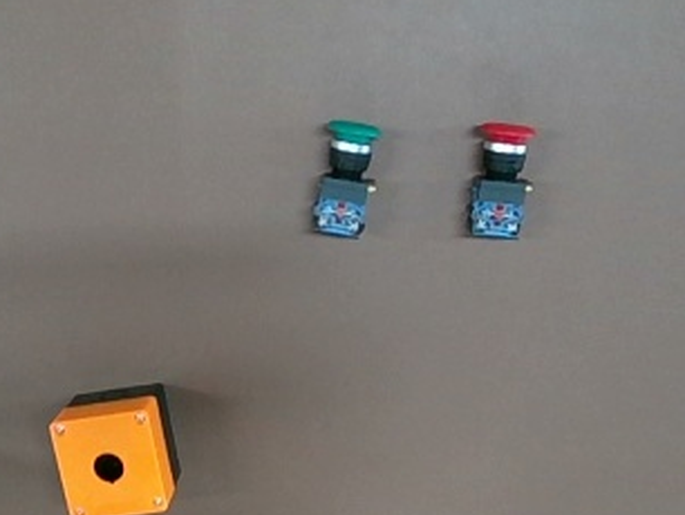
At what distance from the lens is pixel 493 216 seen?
2.027 feet

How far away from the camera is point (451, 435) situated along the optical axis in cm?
67.0

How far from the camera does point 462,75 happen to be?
624mm

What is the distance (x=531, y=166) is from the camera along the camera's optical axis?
636 mm

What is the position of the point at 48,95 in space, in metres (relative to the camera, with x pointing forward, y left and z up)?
(0.621, 0.213, 0.117)

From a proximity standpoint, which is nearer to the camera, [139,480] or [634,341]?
[139,480]

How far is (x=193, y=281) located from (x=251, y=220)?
0.209 feet

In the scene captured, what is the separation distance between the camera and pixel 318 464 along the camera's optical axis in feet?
2.21

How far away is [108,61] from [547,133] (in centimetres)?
31.8

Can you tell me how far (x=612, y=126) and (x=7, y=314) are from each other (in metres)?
0.47

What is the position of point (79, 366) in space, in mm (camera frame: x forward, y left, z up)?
(655, 203, -84)

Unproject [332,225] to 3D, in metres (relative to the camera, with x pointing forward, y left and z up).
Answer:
(0.614, 0.008, 0.023)

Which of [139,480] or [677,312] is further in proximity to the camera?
[677,312]

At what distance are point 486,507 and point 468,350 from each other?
5.11 inches

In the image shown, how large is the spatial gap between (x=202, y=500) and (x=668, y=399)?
0.37 meters

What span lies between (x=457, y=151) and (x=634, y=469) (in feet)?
0.93

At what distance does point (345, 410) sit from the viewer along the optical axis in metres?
0.67

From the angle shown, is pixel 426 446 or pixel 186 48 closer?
pixel 186 48

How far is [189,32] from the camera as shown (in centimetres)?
61.5

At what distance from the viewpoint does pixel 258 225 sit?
25.17 inches

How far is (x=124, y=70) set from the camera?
619mm
